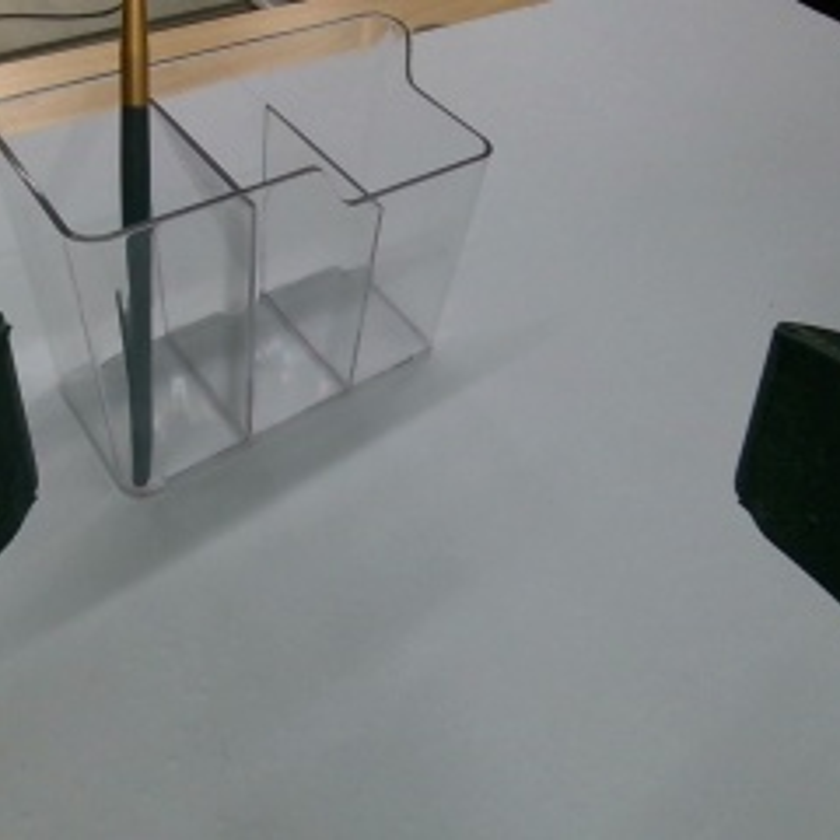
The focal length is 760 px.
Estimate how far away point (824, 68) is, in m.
0.476
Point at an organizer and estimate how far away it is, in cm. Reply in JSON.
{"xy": [267, 222], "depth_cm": 18.2}
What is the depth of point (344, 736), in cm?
19.8
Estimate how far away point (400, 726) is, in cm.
20.1
